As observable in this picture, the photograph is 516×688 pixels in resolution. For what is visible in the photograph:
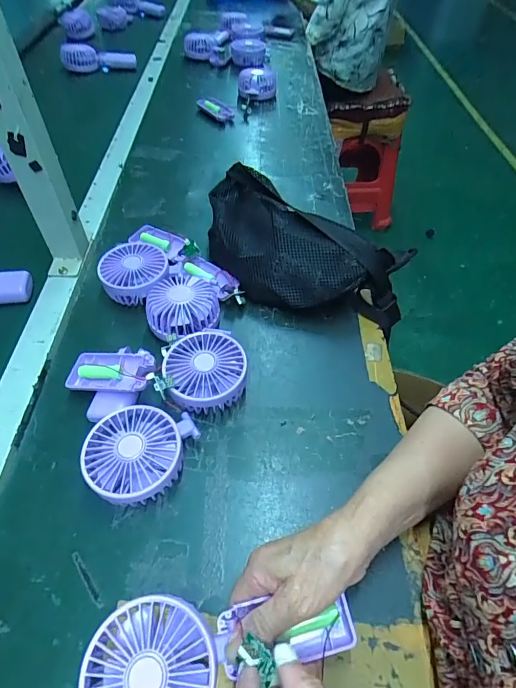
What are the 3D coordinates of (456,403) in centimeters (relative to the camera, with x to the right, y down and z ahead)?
(17.2, 5.2, 34.6)

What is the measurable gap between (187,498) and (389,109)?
169.6 cm

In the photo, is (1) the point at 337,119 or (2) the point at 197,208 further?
(1) the point at 337,119

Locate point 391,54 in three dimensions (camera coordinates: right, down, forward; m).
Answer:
(0.563, -1.219, 1.679)

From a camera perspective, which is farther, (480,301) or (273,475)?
(480,301)

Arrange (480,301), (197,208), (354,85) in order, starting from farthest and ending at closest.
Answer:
(480,301)
(354,85)
(197,208)

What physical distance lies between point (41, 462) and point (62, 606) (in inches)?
5.28

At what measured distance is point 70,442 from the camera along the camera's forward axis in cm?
41.0

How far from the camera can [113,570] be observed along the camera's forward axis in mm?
337

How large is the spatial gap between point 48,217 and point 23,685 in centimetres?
47.4

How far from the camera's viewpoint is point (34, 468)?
15.48 inches

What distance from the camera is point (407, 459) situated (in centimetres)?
32.0

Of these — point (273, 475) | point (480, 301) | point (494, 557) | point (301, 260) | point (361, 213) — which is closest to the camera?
point (494, 557)

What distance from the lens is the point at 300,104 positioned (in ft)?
3.01

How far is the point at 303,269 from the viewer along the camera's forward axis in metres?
0.48

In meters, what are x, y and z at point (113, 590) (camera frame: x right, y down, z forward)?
(-0.119, 0.202, 0.328)

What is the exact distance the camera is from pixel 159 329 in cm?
47.5

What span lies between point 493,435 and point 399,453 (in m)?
0.08

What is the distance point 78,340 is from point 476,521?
45.8 cm

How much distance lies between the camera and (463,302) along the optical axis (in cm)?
162.5

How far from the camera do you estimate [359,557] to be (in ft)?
0.90

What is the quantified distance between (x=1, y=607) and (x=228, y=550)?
0.18 metres

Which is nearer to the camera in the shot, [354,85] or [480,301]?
[354,85]
